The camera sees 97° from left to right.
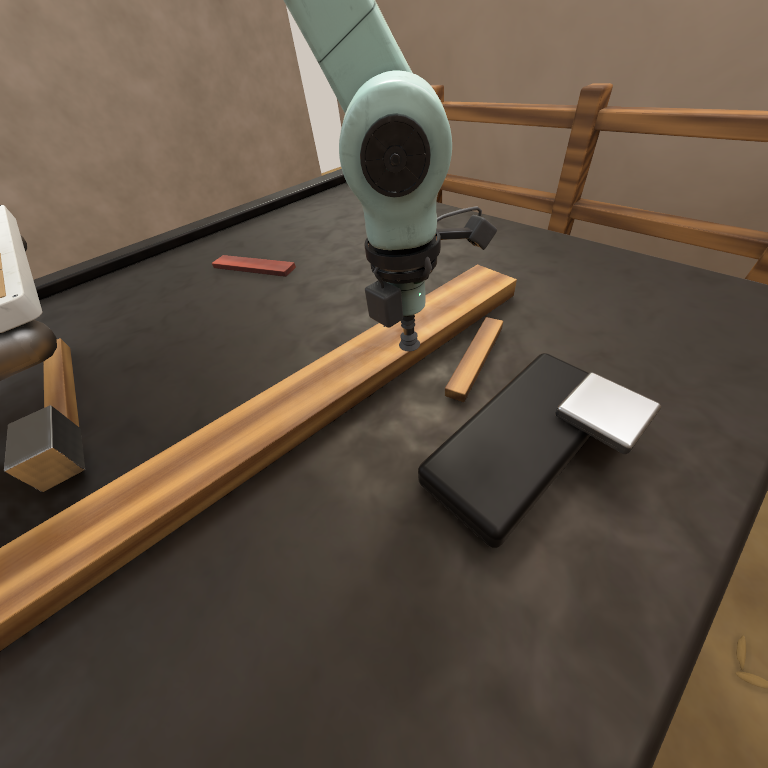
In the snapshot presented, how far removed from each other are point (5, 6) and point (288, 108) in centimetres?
155.0

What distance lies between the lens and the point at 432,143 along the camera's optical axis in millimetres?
230

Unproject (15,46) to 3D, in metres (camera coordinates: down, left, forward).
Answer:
(-1.740, 1.900, 1.754)

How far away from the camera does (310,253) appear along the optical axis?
85.7cm

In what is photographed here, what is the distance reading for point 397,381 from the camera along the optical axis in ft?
1.701

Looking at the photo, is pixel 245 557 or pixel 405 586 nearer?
pixel 405 586

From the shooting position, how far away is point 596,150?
1500mm

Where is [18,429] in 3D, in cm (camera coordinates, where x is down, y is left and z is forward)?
(5.8, 46.6, 43.4)

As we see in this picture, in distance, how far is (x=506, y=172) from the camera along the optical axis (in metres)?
1.842

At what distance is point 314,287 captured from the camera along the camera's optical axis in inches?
29.09

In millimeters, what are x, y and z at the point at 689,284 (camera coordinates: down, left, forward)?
(-178, -545, 607)

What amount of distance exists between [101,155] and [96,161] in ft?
0.162

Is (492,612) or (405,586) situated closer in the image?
(492,612)

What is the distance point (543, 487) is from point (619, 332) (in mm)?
344

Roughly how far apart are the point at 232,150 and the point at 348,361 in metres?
2.942

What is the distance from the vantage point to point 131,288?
828 millimetres

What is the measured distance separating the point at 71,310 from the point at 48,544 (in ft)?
2.145

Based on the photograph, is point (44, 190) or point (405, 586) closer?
point (405, 586)

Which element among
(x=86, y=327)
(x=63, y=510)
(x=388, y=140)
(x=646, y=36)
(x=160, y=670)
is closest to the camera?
(x=388, y=140)

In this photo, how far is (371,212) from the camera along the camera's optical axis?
0.863 feet

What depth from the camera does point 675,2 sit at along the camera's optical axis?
1129 mm

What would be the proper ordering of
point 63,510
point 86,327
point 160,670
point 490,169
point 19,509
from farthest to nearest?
1. point 490,169
2. point 86,327
3. point 19,509
4. point 63,510
5. point 160,670

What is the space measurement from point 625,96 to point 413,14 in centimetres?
118.7
